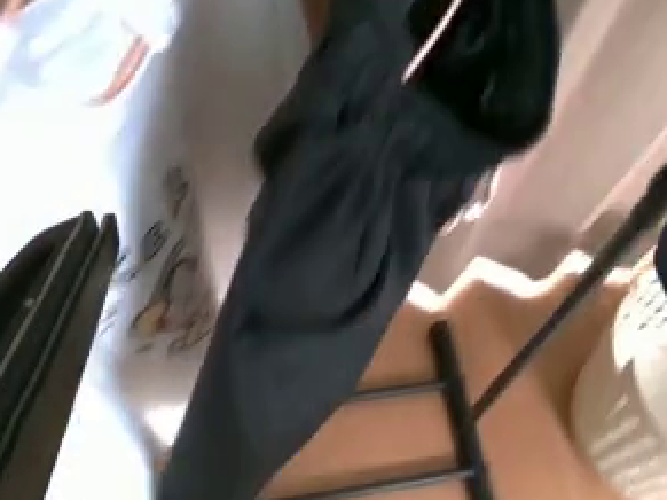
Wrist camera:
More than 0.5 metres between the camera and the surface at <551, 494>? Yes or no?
Yes.
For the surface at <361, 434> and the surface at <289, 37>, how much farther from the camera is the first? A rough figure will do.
0.6 metres.
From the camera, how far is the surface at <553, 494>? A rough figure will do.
1.3 metres.
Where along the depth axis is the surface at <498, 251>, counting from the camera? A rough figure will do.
1.4 metres.
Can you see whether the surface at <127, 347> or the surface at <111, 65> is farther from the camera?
The surface at <127, 347>.
